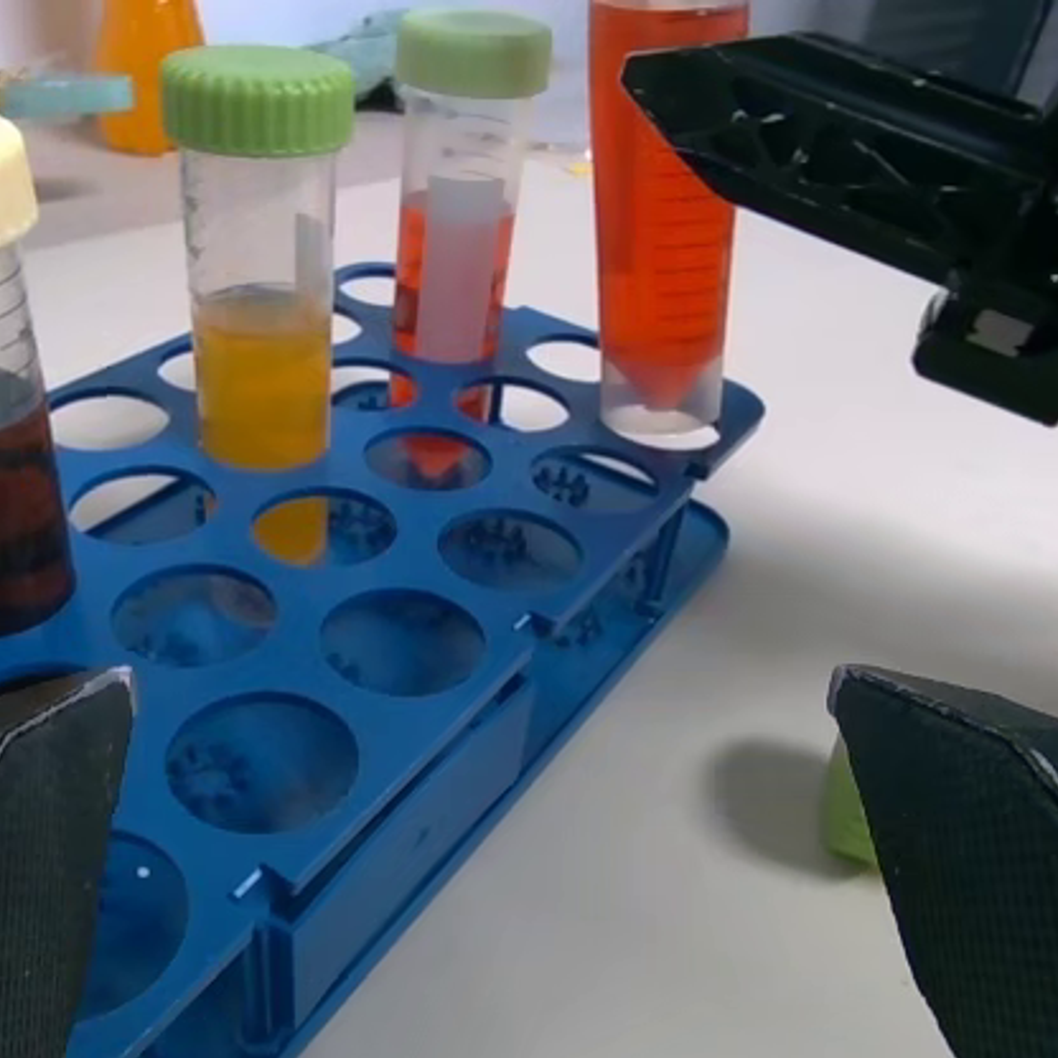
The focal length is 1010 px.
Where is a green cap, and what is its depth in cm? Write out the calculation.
Location: (235, 100)
Edges: (164, 101), (352, 101)
Size in pixels = 352 - 164 = 188 px
Physical size ≈ 3.3 cm
Depth = focal length · physical size / size in pixels = 1010 · 3.3 / 188 = 17.7 cm
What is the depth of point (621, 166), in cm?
20.2
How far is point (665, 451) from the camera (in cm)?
23.0
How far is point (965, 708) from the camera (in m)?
0.082
